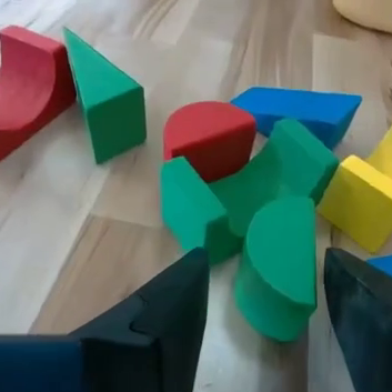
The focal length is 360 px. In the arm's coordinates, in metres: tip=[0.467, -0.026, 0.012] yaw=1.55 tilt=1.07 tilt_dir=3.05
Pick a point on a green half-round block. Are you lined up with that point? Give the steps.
Green half-round block: pixel (277, 267)
Going straight down, the gripper lands at: (271, 266)
Gap right in the image ≈ 0.000 m
Gap up in the image ≈ -0.004 m
Image right, in the arm's axes = (cos(yaw), sin(yaw)) = (cos(1.55), sin(1.55)) = (0.021, 1.000)
Image up, in the arm's axes = (-sin(yaw), cos(yaw)) = (-1.000, 0.021)
Move = gap right · image right + gap up · image up = 0.000 · (0.021, 1.000) + (-0.004) · (-1.000, 0.021) = (0.004, 0.000) m
Goal = tip + move = (0.467, -0.026) + (0.004, 0.000) = (0.471, -0.026) m
Length of the move = √(0.004² + 0.000²) = 0.004 m
Lined up (within 0.02 m)? 0.004 < 0.02, so yes
